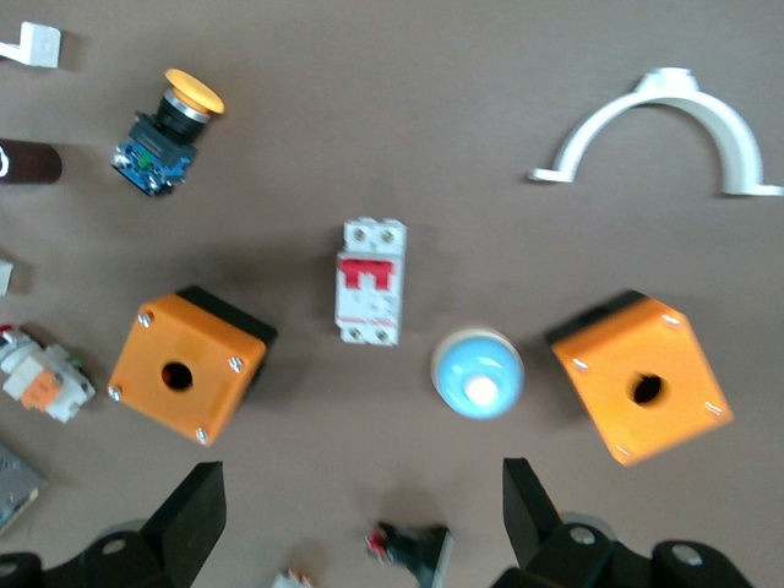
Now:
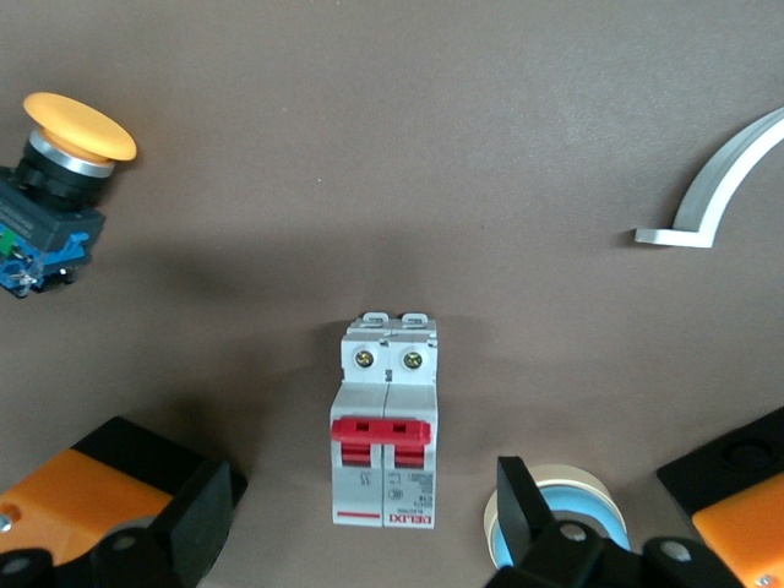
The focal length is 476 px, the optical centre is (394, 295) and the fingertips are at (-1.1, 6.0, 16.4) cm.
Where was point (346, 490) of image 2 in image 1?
[345, 304]
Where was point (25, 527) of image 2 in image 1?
[157, 324]
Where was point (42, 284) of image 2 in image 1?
[159, 190]
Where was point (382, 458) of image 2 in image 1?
[367, 284]
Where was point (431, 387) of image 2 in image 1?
[399, 255]
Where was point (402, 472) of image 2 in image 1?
[378, 294]
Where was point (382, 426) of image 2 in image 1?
[368, 263]
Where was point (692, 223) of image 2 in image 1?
[562, 167]
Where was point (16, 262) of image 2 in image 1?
[148, 173]
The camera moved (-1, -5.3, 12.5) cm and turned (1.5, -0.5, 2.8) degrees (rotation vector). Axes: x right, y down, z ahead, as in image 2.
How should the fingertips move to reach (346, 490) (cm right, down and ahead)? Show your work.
Same point in image 1: (345, 304)
Lens distortion: small
Corrected for the turn = (345, 304) rotated by (-1.5, 0.5, -2.8) degrees = (350, 319)
Shift in y = 319 - 490 = -171 px
Pixels from centre = 319 - 295 = 24 px
Depth = (focal length * move down - pixels from centre * move ahead) / shift = (476 * (-5.3) - 24 * 12.5) / (-171) = (-2522.8 - 300) / (-171) = -2822.8 / (-171) = 16.5 cm
Right of the camera = (x - centre x) * depth / focal length = (346 - 394) * 16.5 / 476 = -1.7 cm
Down from the camera = (y - centre y) * depth / focal length = (490 - 295) * 16.5 / 476 = 6.8 cm
Offset = (right, down, depth) - fingertips = (-1.7, 6.8, 16.5) - (-1.1, 6.0, 16.4) = (-0.6, 0.8, 0.1) cm
Between the fingers? yes
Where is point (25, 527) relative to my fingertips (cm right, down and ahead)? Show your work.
Same point in image 1: (157, 324)
Lens distortion: small
Corrected for the turn = (157, 324) rotated by (-1.5, 0.5, -2.8) degrees = (164, 348)
Shift in y = 348 - 527 = -179 px
Pixels from centre = 348 - 295 = 53 px
Depth = (focal length * move down - pixels from centre * move ahead) / shift = (476 * (-5.3) - 53 * 12.5) / (-179) = (-2522.8 - 662.5) / (-179) = -3185.3 / (-179) = 17.8 cm
Right of the camera ≈ -14.0 cm
Down from the camera ≈ 8.8 cm
Offset = (right, down, depth) - fingertips = (-14.0, 8.8, 17.8) - (-1.1, 6.0, 16.4) = (-12.9, 2.8, 1.4) cm
Between the fingers? no
